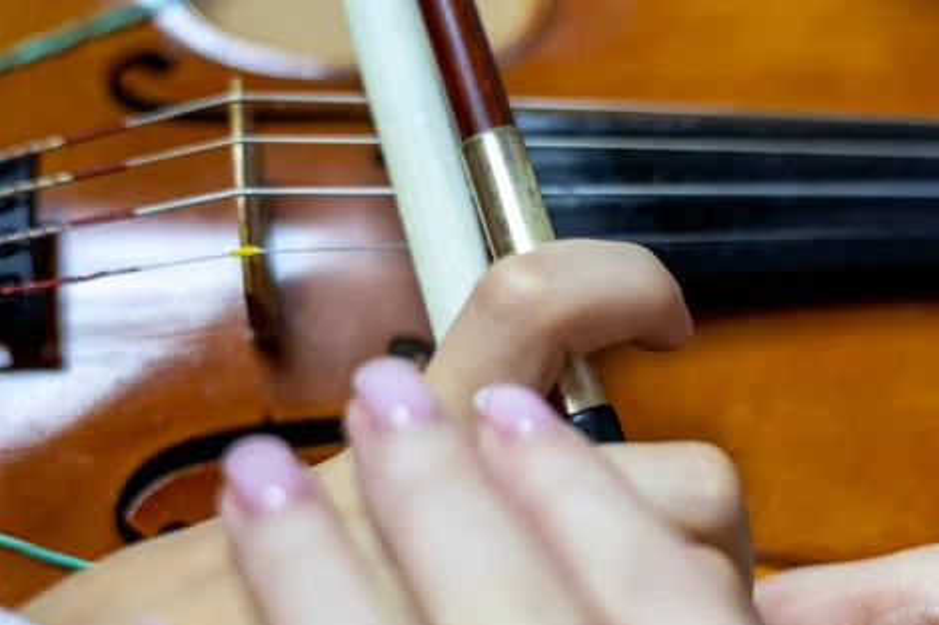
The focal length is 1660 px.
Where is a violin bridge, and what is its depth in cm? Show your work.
Location: (252, 230)
Edge pixels: (234, 78), (268, 350)
Span in the image = √((268 - 234)² + (350 - 78)²) = 274 px
Physical span ≈ 4.6 cm
Distance from the camera = focal length × physical span / span in the image = 1660 × 4.6 / 274 = 27.9 cm
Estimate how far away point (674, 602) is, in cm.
17.3
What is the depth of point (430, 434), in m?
0.186
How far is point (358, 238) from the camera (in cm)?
29.5
